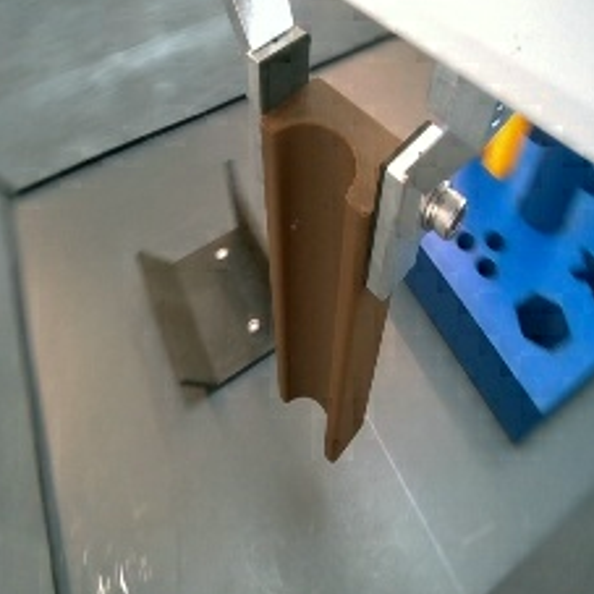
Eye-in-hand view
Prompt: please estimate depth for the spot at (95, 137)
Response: Close to 50.1 centimetres.

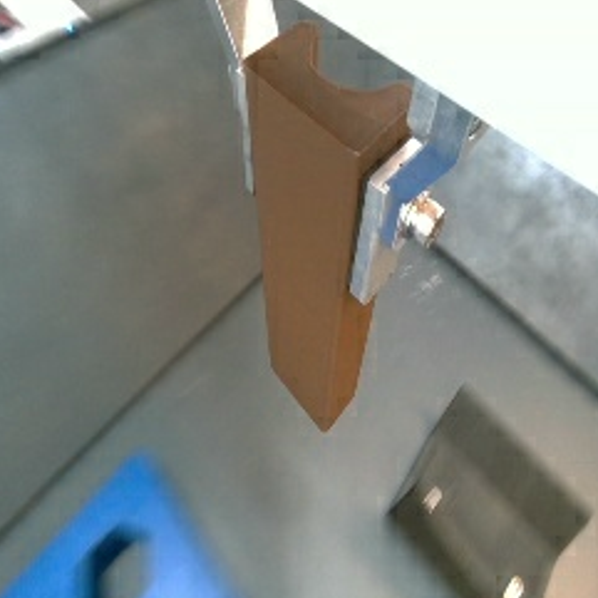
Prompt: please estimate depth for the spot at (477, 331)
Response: Close to 42.1 centimetres.

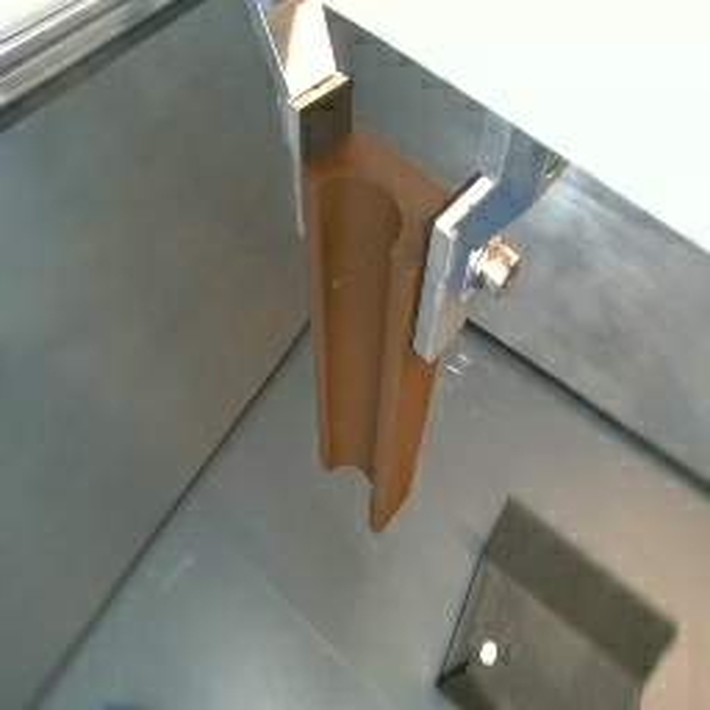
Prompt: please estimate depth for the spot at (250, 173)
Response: Close to 36.7 centimetres.

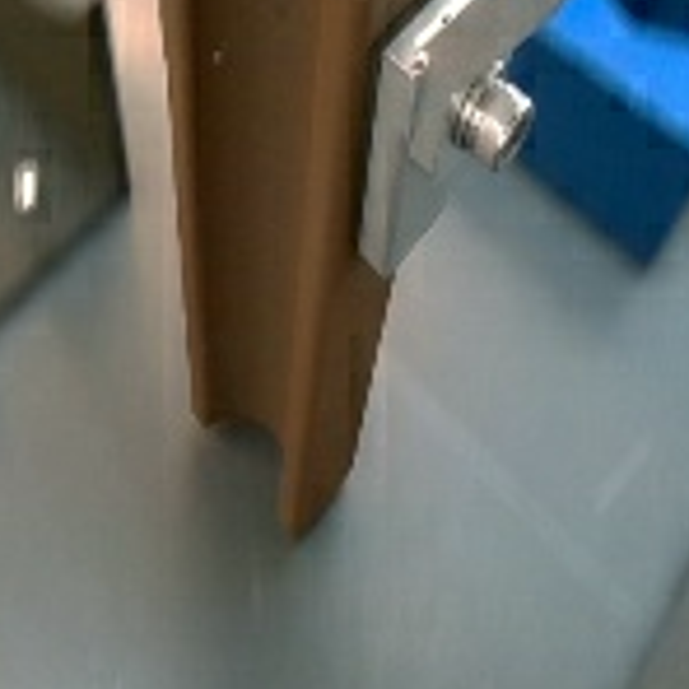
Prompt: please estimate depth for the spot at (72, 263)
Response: Close to 26.1 centimetres.

